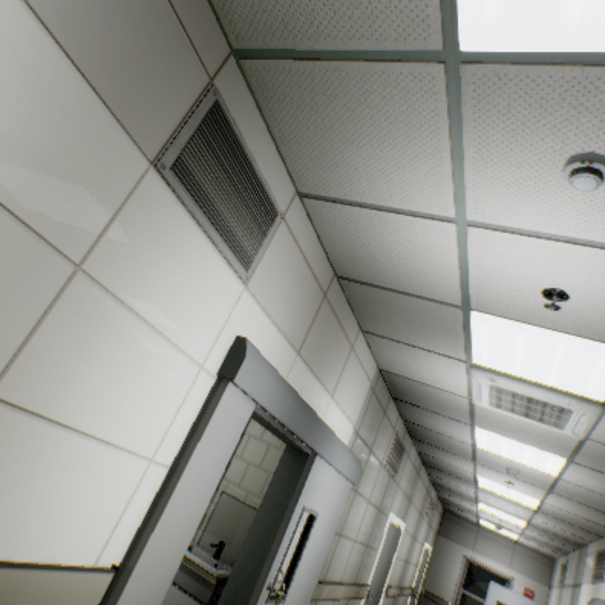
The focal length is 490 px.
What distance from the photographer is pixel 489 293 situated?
3072mm

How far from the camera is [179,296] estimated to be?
90.2 inches

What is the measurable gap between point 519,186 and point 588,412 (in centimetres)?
258

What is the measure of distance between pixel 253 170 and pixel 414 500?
29.7 ft

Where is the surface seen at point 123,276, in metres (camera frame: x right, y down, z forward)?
(-0.72, -0.11, 1.95)

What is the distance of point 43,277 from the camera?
1647 millimetres

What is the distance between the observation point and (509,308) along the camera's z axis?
3.14 meters

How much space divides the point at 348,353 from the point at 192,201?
271 centimetres

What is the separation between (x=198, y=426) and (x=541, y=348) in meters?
2.35

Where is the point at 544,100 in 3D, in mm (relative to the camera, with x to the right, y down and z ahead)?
(865, -731, 1712)

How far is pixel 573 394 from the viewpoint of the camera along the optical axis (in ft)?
12.8

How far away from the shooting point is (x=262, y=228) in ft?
8.98

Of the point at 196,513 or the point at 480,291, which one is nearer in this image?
the point at 196,513

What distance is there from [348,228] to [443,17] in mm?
1587

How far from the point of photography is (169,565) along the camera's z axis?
2662mm

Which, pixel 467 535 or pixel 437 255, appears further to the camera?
pixel 467 535

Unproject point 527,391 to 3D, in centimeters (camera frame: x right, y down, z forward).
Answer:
(181, 69, 409)

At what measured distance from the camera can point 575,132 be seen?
1.78 metres

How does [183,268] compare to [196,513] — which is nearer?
[183,268]

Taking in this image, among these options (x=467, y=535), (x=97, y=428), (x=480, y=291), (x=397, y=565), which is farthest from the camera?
(x=467, y=535)

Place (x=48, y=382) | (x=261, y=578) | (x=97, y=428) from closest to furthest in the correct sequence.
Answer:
(x=48, y=382) → (x=97, y=428) → (x=261, y=578)

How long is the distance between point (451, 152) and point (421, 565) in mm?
13884

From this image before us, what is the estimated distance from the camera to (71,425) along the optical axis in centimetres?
194
